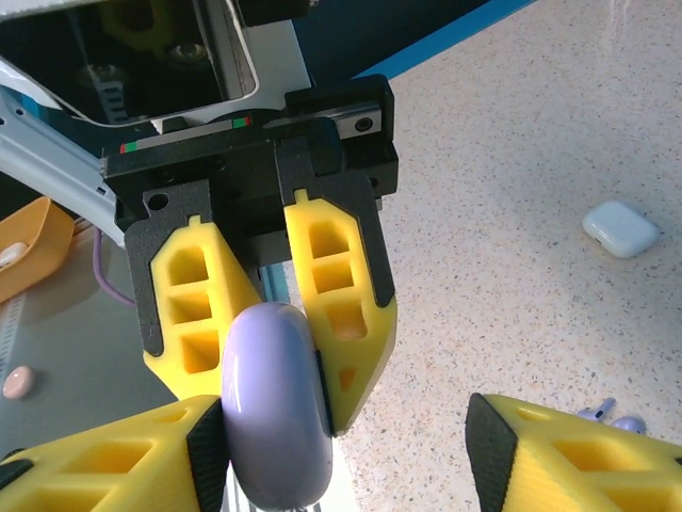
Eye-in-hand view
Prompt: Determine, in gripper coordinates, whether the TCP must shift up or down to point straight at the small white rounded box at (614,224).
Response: Down.

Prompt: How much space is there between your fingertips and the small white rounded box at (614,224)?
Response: 40.2 centimetres.

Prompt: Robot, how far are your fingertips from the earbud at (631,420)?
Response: 33.3 centimetres.

